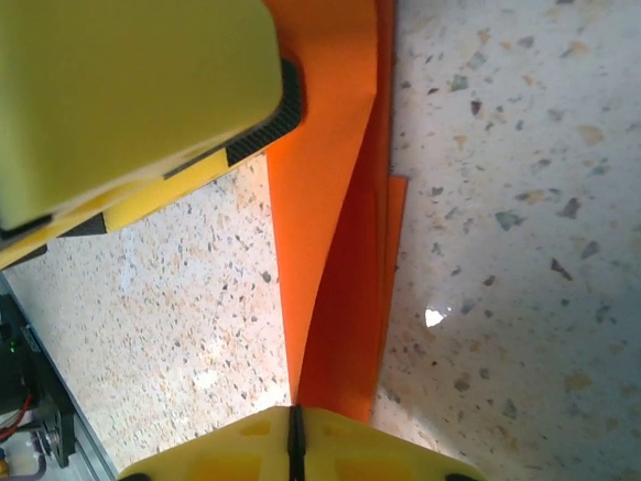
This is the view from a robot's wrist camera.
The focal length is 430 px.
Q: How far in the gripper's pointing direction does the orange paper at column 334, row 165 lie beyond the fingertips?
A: 3.0 centimetres.
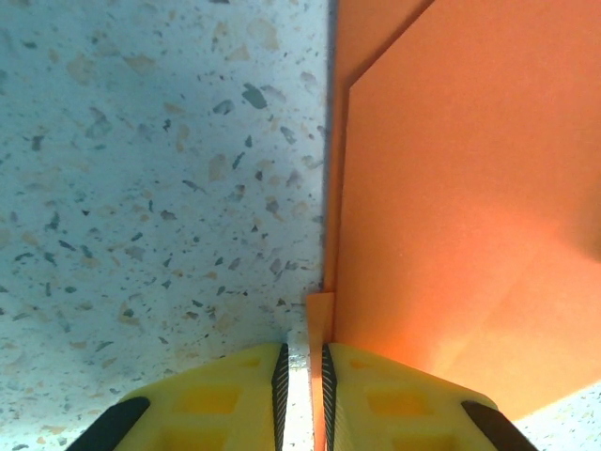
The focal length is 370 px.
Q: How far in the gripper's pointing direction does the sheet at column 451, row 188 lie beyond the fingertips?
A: 1.3 centimetres.
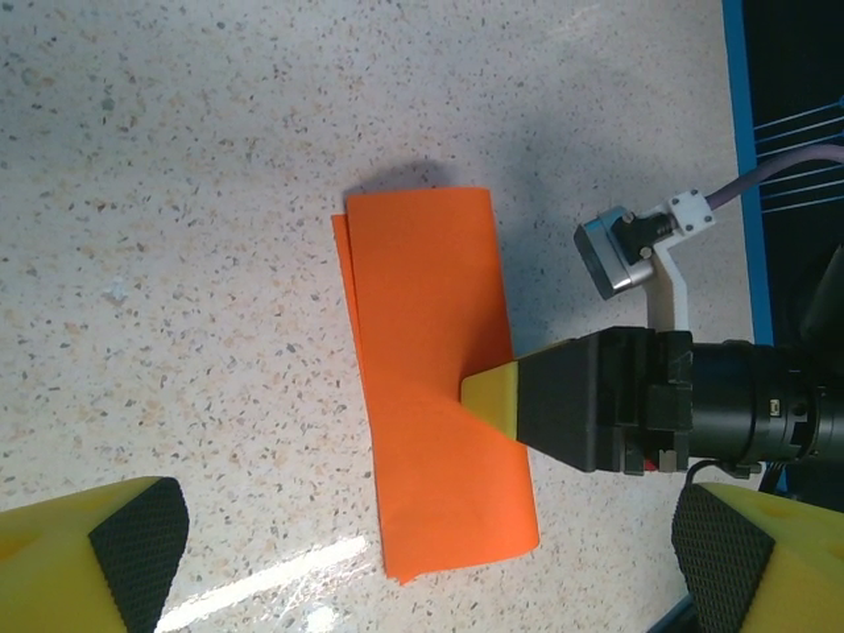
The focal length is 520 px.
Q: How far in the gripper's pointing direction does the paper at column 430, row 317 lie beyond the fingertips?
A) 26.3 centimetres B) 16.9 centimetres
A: B
